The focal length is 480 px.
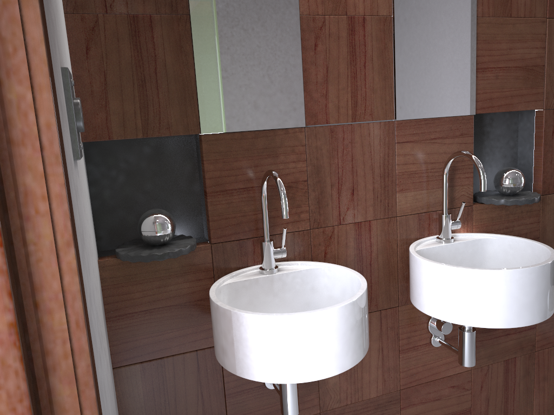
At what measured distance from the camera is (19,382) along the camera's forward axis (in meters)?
0.62

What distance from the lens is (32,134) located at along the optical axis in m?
0.61

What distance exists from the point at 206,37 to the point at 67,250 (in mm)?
844

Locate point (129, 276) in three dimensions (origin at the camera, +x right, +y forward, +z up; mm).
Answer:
(-411, 1333, -193)

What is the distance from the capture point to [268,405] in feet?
5.06

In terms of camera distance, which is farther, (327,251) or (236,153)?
(327,251)

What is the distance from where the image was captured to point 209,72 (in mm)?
1320

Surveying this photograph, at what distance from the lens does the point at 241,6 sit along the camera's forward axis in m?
1.32

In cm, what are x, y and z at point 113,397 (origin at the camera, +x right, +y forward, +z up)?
(-42, 124, -49)

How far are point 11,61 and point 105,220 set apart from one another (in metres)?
0.86

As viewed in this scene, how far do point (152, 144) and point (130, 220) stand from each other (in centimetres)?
24

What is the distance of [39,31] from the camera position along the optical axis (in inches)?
23.4

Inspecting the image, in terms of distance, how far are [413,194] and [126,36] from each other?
101cm

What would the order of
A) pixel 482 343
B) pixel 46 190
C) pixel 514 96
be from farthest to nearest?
pixel 482 343 > pixel 514 96 > pixel 46 190

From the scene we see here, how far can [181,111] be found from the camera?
4.31ft

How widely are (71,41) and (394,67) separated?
0.94 meters

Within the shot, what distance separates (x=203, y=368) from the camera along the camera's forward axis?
145 centimetres

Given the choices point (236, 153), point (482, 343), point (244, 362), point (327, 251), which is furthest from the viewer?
point (482, 343)

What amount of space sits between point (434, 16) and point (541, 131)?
63 centimetres

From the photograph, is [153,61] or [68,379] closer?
[68,379]

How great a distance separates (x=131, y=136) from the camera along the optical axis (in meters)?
1.28

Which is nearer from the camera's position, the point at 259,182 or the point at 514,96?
the point at 259,182

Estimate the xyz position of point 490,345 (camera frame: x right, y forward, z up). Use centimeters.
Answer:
(82, 183, -53)
